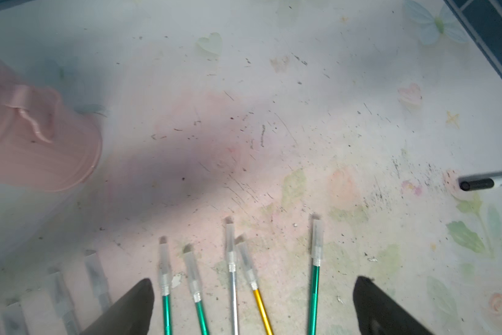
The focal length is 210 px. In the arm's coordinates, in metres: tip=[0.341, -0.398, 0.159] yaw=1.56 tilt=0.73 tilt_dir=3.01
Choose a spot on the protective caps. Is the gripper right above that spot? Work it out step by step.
Protective caps: at (164, 263)
Spot straight below the gripper: (240, 245)
Gap right in the image ≈ -0.081 m
Gap up in the image ≈ -0.016 m
Image right, in the arm's axes = (cos(yaw), sin(yaw)) = (cos(1.56), sin(1.56)) = (0.011, 1.000)
Image up, in the arm's axes = (-sin(yaw), cos(yaw)) = (-1.000, 0.011)
Move = gap right · image right + gap up · image up = -0.081 · (0.011, 1.000) + (-0.016) · (-1.000, 0.011) = (0.015, -0.081) m
Goal = tip + move = (0.341, -0.398) + (0.015, -0.081) = (0.356, -0.479) m
Distance to move = √(0.015² + (-0.081)²) = 0.082 m
Lined up (within 0.02 m)? 0.082 ≥ 0.02, so no
